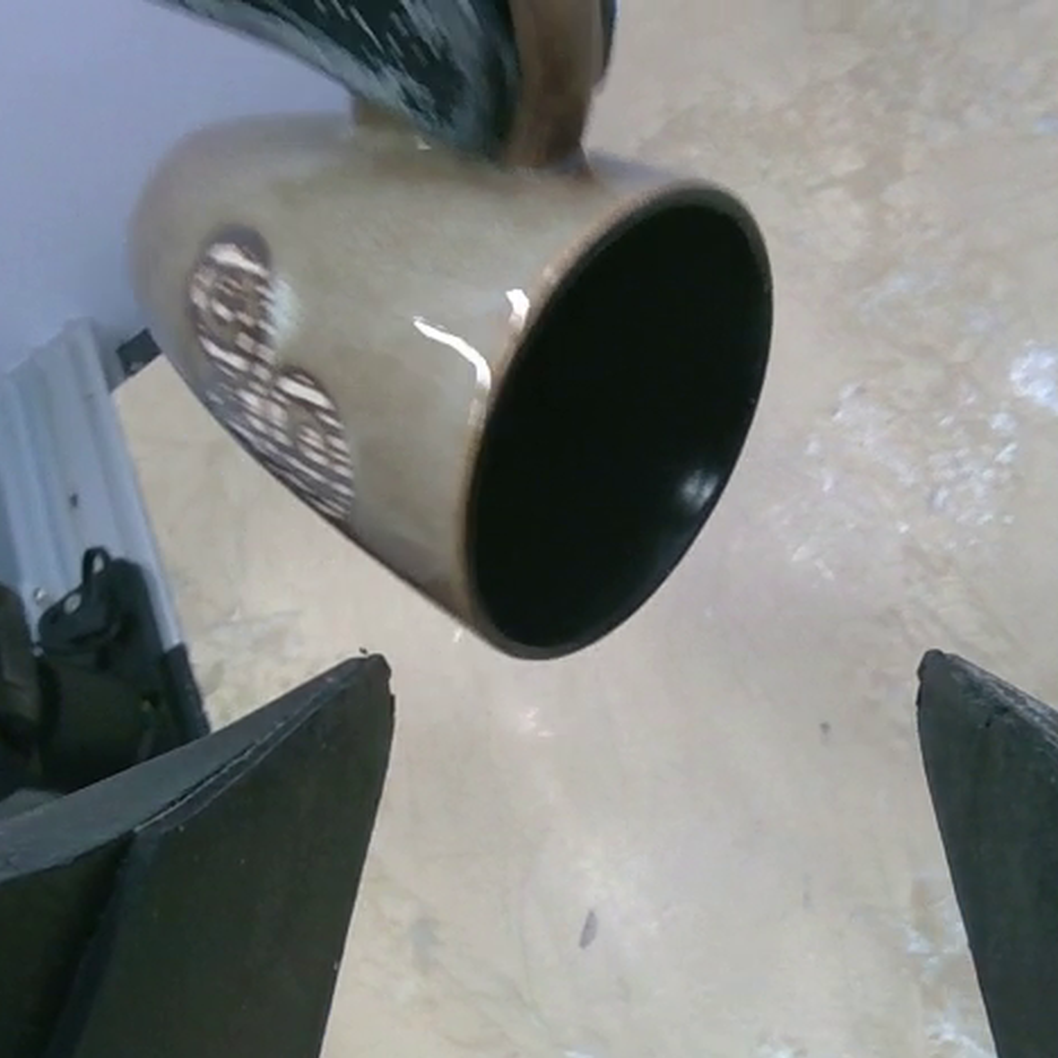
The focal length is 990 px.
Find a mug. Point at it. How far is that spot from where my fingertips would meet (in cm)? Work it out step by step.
Where the fingertips would meet: at (645, 730), depth ≈ 14.8 cm
Mug: at (430, 385), depth ≈ 10.6 cm
Ahead = object depth − fingertip depth = 10.6 − 14.8 = -4.2 cm
Right of the fingertips ≈ -2.3 cm
Down from the fingertips ≈ -4.5 cm
Straight-line distance = √(ahead² + right² + down²) = √((-4.2)² + (-2.3)² + (-4.5)²) = 6.6 cm
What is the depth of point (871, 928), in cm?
35.9
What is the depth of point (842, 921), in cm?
36.3
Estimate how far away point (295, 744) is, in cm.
11.0
